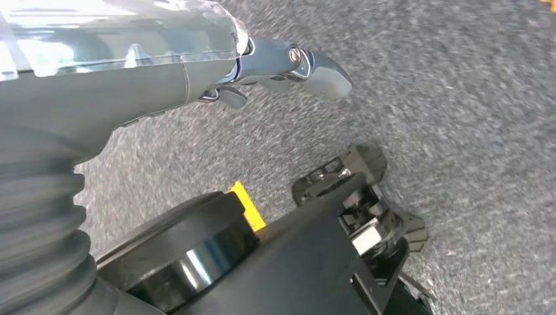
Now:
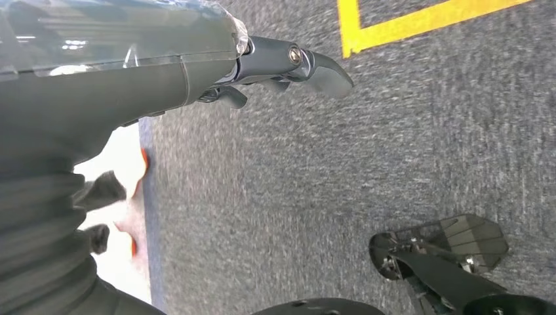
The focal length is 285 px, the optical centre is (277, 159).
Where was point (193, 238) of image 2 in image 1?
[112, 209]
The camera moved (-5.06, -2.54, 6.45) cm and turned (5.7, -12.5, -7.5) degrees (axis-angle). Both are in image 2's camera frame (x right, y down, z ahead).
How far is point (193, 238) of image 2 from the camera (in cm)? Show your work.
In image 1: (112, 209)
Lens distortion: small
Without the rotation = (112, 209) rotated by (-5.7, 12.5, 7.5) degrees = (178, 216)
Disparity in y = 216 - 238 = -22 px
Pixels from centre = 216 - 159 = 57 px
Depth = (focal length × move down - pixels from centre × move ahead) / disparity = (285 × (-2.54) - 57 × 6.45) / (-22) = (-723.9 - 367.65) / (-22) = -1091.55 / (-22) = 49.6 cm
